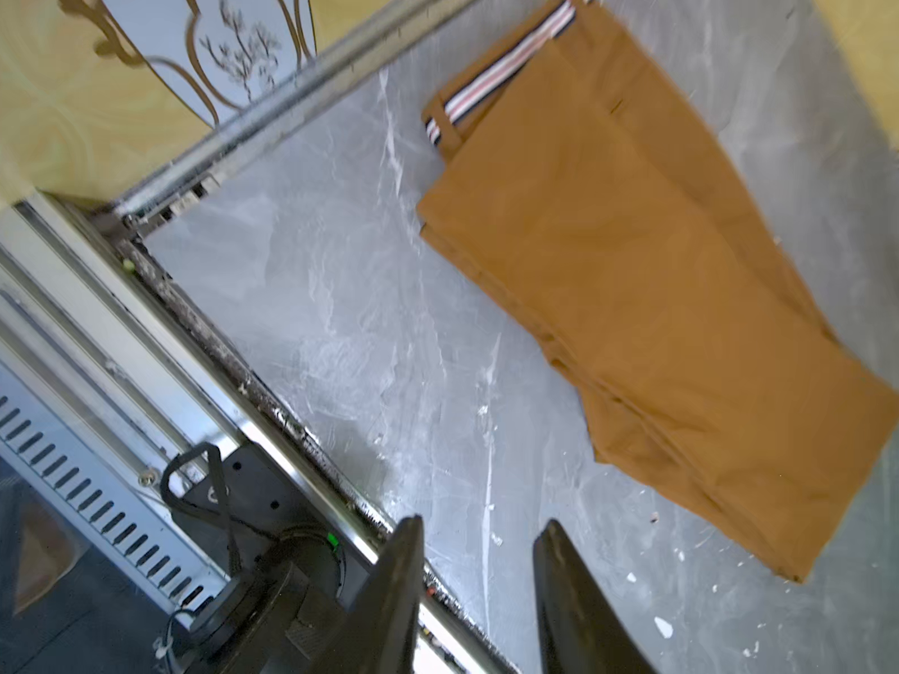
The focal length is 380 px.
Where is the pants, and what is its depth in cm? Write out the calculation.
Pixel: (659, 281)
Endpoints: (472, 63), (835, 527)
Apparent size = √((835 − 472)² + (527 − 63)²) = 589 px
True size ≈ 54.6 cm
Distance = focal length × true size / apparent size = 380 × 54.6 / 589 = 35.2 cm
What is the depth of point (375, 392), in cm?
32.0
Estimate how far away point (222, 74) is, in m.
0.30
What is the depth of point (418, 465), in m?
0.33
